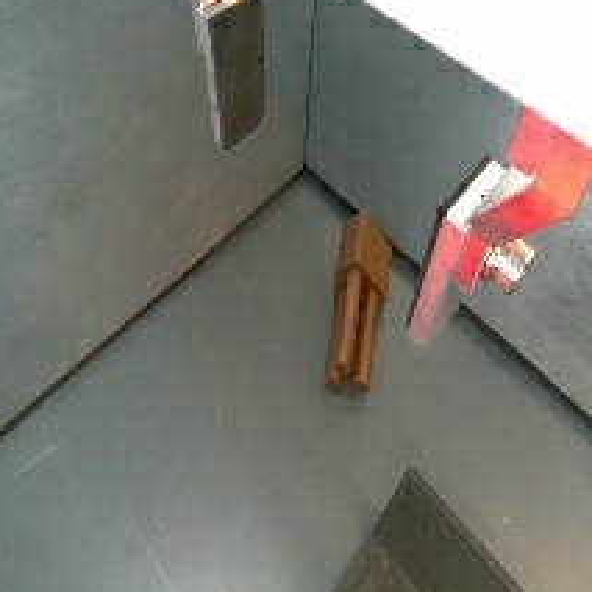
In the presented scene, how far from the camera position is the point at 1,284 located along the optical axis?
28.7 centimetres

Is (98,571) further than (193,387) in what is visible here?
No

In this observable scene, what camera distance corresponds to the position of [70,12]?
30.2 cm

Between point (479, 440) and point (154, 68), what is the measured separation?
0.313 metres

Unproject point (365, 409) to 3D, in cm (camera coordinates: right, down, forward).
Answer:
(4.9, 6.0, 30.6)

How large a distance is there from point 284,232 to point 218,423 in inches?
5.62

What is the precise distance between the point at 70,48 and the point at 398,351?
287 millimetres

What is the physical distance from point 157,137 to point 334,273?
0.532 ft

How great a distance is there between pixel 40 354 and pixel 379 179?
28.0 cm

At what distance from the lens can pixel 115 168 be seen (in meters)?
0.321

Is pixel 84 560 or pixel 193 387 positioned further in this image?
pixel 193 387

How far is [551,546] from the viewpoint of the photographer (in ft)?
0.868

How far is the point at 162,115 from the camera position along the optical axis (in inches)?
13.26

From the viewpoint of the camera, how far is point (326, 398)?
0.311 meters

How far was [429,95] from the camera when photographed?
0.351m

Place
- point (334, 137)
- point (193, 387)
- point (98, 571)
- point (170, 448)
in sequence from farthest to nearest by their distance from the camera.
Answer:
point (334, 137) > point (193, 387) > point (170, 448) > point (98, 571)

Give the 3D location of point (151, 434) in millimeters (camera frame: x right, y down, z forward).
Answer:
(-99, 72, 297)

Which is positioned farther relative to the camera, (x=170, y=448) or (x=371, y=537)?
(x=170, y=448)

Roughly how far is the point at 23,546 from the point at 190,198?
8.35 inches

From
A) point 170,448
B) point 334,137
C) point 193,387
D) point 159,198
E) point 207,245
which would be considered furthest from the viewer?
point 334,137

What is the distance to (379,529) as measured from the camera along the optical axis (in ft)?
0.852

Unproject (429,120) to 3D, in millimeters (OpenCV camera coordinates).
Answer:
(108, -106, 351)

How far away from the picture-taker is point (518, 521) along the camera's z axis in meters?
0.272
